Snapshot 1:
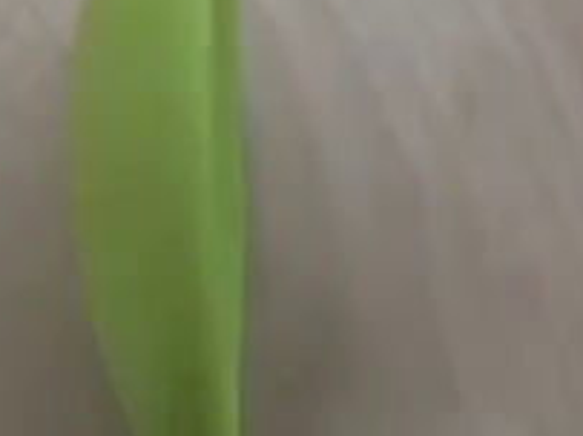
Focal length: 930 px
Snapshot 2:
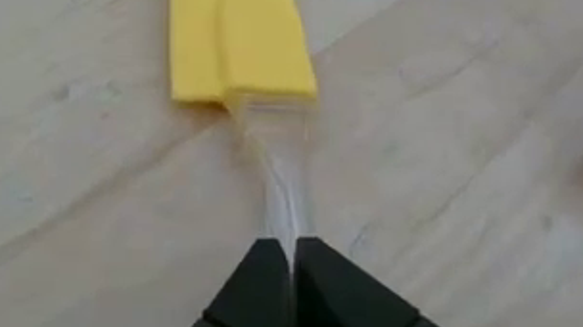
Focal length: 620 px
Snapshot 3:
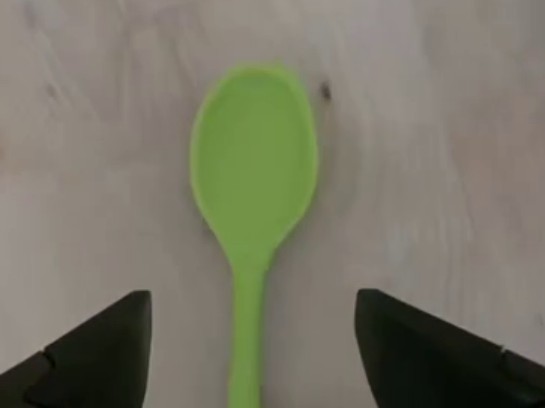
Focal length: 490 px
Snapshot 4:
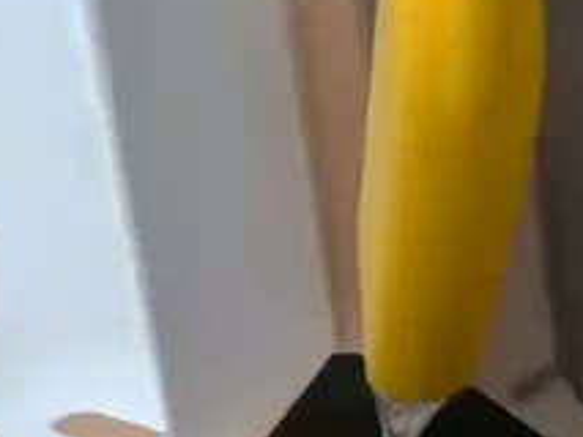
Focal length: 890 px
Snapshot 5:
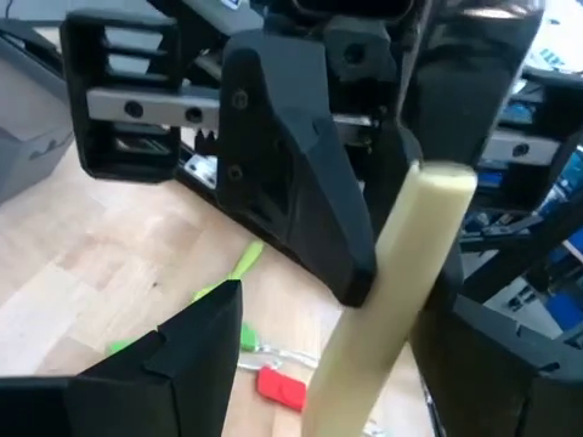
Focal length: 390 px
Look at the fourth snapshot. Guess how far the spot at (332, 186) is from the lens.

The depth is 29.3 centimeters.

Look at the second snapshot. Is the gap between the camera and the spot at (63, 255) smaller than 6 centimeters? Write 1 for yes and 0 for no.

0

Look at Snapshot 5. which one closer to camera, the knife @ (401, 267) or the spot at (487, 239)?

The knife @ (401, 267) is closer to the camera.

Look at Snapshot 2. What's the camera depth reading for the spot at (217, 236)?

Around 13.1 centimeters.

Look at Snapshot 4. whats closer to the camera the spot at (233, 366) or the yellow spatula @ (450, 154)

The yellow spatula @ (450, 154) is nearer.

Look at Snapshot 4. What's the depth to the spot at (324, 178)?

It's 29.2 centimeters away.

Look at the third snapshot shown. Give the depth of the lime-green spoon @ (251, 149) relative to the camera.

Roughly 16.7 centimeters.

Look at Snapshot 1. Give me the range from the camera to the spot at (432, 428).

About 10.3 centimeters.

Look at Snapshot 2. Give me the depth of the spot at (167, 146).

Estimated at 14.2 centimeters.

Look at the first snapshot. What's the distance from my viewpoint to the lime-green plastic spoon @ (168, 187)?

Approximately 8.9 centimeters.

